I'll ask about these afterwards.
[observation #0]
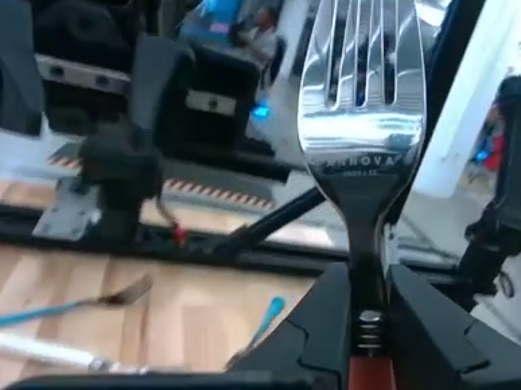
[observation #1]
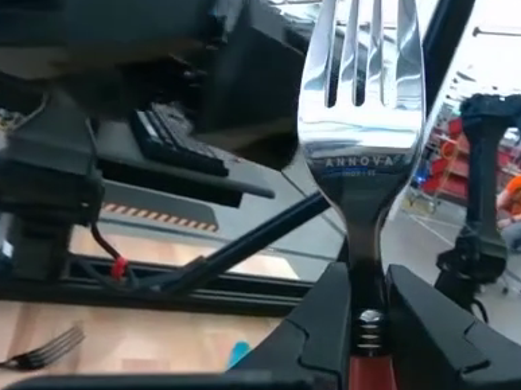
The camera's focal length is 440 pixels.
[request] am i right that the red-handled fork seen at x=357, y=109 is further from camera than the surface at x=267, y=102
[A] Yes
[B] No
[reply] [B]
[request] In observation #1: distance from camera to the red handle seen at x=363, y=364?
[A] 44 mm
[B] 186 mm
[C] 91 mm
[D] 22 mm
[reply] [C]
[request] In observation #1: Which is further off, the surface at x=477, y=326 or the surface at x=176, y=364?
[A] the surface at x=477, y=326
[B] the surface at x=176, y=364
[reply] [B]
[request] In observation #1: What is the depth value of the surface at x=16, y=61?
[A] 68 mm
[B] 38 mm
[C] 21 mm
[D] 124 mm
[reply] [D]
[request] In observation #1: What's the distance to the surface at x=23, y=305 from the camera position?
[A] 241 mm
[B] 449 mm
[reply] [B]
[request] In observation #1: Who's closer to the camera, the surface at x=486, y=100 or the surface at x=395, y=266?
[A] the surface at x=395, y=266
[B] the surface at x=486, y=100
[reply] [A]
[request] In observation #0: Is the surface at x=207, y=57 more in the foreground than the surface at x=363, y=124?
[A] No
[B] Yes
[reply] [A]
